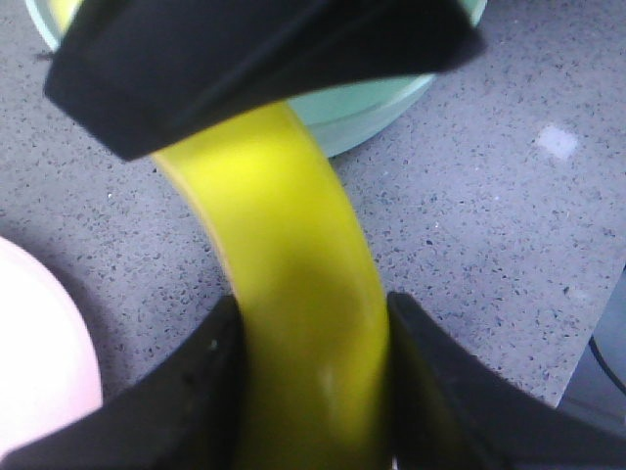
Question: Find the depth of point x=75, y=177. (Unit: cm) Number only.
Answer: 26.2

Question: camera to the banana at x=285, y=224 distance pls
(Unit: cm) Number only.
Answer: 9.9

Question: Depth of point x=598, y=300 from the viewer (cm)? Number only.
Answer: 25.4

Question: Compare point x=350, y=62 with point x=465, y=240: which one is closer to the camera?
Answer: point x=350, y=62

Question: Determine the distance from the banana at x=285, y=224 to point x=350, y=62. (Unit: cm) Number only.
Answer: 3.6

